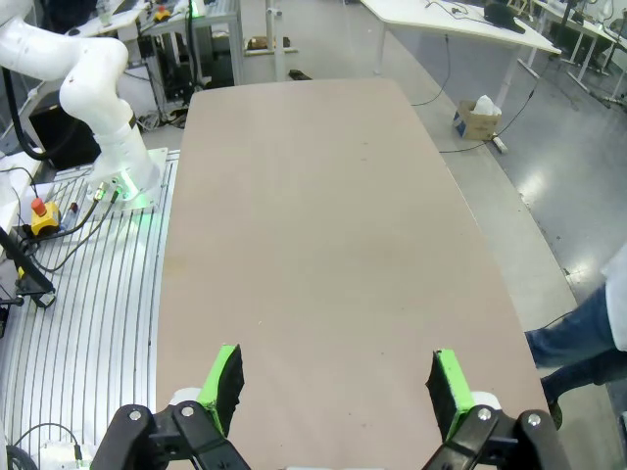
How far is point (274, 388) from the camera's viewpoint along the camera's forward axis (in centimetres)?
47.6

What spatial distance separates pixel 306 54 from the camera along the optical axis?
2.95m

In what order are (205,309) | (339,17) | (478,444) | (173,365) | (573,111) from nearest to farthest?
(478,444) → (173,365) → (205,309) → (573,111) → (339,17)

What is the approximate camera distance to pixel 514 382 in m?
0.47

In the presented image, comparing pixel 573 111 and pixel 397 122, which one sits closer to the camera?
pixel 397 122

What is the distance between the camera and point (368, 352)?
50.8 cm

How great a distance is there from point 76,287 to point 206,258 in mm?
401

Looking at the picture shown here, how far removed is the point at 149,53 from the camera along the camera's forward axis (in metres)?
1.90

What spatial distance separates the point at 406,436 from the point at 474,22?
2004 mm

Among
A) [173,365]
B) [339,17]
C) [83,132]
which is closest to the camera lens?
[173,365]

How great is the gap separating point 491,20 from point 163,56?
2.13 metres

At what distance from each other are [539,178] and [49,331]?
270.8 centimetres

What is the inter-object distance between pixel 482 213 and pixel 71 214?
1.97 meters

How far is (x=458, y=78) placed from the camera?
2851 millimetres

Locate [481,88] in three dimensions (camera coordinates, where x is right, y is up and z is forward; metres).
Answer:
(1.551, 1.468, 2.770)

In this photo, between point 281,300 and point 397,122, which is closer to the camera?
point 281,300

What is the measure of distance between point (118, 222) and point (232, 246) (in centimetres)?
42.7

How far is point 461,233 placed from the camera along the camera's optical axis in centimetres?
64.1

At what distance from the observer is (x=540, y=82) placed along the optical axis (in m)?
3.04

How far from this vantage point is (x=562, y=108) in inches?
108.50

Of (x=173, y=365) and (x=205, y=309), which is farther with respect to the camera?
(x=205, y=309)

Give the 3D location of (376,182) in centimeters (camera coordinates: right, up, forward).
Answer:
(13.1, 13.5, 71.4)

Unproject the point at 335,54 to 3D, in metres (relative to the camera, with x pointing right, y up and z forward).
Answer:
(0.207, 1.813, 2.961)
